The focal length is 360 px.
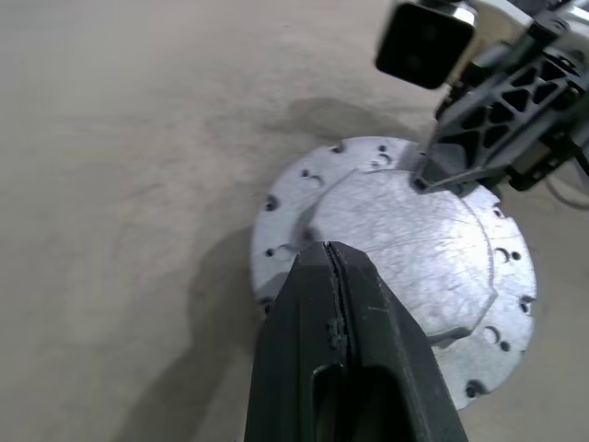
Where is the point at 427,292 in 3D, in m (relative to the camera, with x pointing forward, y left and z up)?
(0.109, -0.040, -0.020)

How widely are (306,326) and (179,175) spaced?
0.138 metres

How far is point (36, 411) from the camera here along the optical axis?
0.357 ft

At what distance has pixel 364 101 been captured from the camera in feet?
0.841

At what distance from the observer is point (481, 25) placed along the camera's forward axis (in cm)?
17.1

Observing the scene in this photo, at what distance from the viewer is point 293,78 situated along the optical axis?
25.7cm

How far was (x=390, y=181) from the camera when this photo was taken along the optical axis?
0.417 feet

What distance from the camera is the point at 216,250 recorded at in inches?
6.17

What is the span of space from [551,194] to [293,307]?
0.233 metres

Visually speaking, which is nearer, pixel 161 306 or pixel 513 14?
pixel 161 306

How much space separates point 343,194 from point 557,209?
175mm

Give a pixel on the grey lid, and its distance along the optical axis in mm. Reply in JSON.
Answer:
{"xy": [405, 231], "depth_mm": 118}

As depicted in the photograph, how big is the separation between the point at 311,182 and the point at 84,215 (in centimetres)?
10.0

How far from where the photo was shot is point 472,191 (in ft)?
0.433

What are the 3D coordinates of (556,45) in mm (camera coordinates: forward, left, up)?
(140, -102, 71)

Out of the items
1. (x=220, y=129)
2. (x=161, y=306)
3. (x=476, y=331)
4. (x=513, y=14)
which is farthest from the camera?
(x=220, y=129)

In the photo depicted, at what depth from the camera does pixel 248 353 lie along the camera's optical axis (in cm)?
13.1

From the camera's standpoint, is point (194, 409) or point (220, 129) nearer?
point (194, 409)
